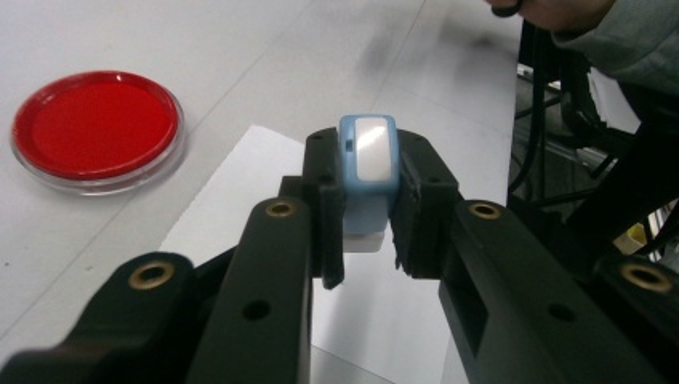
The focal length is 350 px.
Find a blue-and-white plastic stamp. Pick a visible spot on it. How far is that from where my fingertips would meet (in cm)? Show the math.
Where the fingertips would meet: at (355, 177), depth ~ 10.8 cm
Blue-and-white plastic stamp: at (369, 138), depth ~ 10.1 cm
Forward = object depth - fingertip depth = 10.1 - 10.8 = -0.7 cm
Right of the fingertips ~ 0.4 cm
Down from the fingertips ~ -1.1 cm
Distance = sqrt(forward**2 + right**2 + down**2) = sqrt((-0.7)**2 + 0.4**2 + (-1.1)**2) = 1.4 cm
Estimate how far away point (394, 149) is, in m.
0.100
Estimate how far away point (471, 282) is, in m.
0.077
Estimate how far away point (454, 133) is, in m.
0.257
